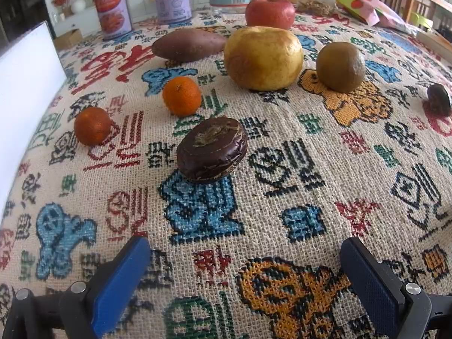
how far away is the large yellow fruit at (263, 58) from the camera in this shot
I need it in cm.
15.4 cm from the camera.
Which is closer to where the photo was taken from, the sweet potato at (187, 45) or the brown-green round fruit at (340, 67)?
The brown-green round fruit, it seems.
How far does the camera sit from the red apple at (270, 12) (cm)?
Roughly 23.3 cm.
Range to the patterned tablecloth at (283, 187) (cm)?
13.1 cm or so.
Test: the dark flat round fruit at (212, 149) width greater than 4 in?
No.
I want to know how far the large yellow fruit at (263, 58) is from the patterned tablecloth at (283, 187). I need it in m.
roughly 0.096 m
